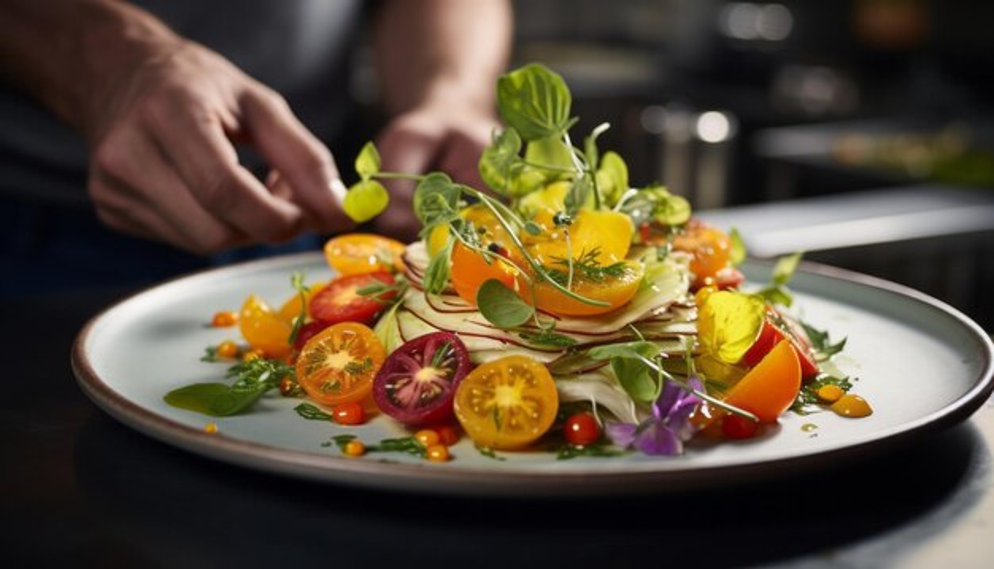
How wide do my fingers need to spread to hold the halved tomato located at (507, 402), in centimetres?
About 3 centimetres
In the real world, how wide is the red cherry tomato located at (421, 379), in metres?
About 0.03 metres
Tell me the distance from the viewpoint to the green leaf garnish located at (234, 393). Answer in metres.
About 0.60 metres
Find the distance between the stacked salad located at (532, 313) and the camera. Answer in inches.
About 24 inches
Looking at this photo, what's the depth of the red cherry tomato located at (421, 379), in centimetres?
About 59 centimetres
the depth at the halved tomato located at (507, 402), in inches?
About 22 inches
